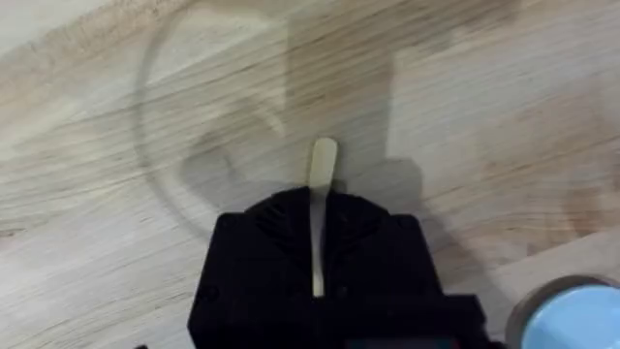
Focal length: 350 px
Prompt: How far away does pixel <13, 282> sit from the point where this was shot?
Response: about 22.4 centimetres

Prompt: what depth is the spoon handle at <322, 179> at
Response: about 20.9 centimetres

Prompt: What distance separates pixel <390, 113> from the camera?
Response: about 19.8 centimetres

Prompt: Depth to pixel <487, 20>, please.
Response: about 18.7 centimetres

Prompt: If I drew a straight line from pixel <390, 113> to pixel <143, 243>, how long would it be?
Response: about 16.8 centimetres

